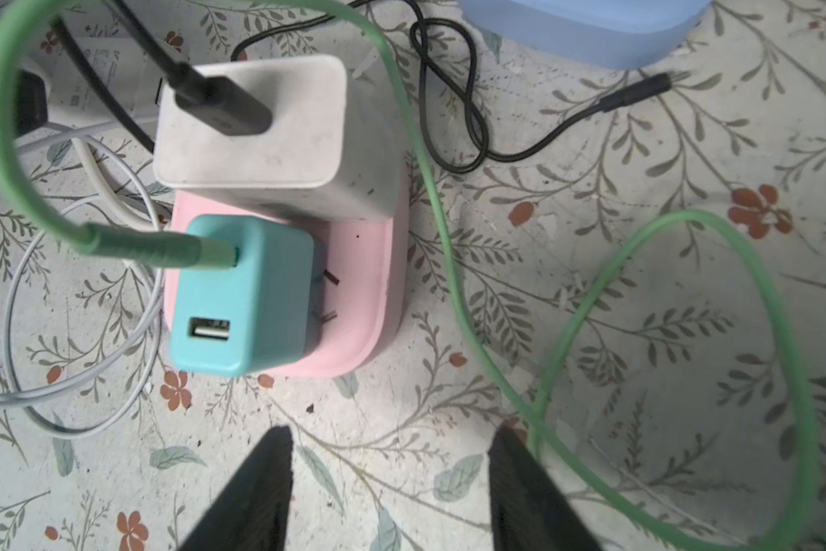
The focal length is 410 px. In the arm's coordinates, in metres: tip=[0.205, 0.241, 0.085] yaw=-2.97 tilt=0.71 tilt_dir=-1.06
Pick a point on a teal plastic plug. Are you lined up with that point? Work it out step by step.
Teal plastic plug: at (246, 324)
Going straight down, the gripper lands at: (439, 386)
Gap right in the picture ≈ -0.037 m
Gap up in the picture ≈ 0.026 m
Picture right, in the arm's axes = (cos(yaw), sin(yaw)) = (cos(-2.97), sin(-2.97)) = (-0.985, -0.171)
Picture up, in the arm's axes = (-sin(yaw), cos(yaw)) = (0.171, -0.985)
Move = gap right × picture right + gap up × picture up = -0.037 × (-0.985, -0.171) + 0.026 × (0.171, -0.985) = (0.041, -0.019) m
New position = tip + move = (0.205, 0.241) + (0.041, -0.019) = (0.246, 0.222) m
Distance to move = √(0.041² + (-0.019)²) = 0.045 m
Lined up (within 0.02 m)? 0.045 ≥ 0.02, so no
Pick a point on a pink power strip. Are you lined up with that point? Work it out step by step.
Pink power strip: at (364, 245)
Going straight down, the gripper lands at: (439, 386)
Gap right in the picture ≈ -0.021 m
Gap up in the picture ≈ 0.050 m
Picture right, in the arm's axes = (cos(yaw), sin(yaw)) = (cos(-2.97), sin(-2.97)) = (-0.985, -0.171)
Picture up, in the arm's axes = (-sin(yaw), cos(yaw)) = (0.171, -0.985)
Move = gap right × picture right + gap up × picture up = -0.021 × (-0.985, -0.171) + 0.050 × (0.171, -0.985) = (0.029, -0.046) m
New position = tip + move = (0.205, 0.241) + (0.029, -0.046) = (0.234, 0.195) m
Distance to move = √(0.029² + (-0.046)²) = 0.054 m
Lined up (within 0.02 m)? 0.054 ≥ 0.02, so no
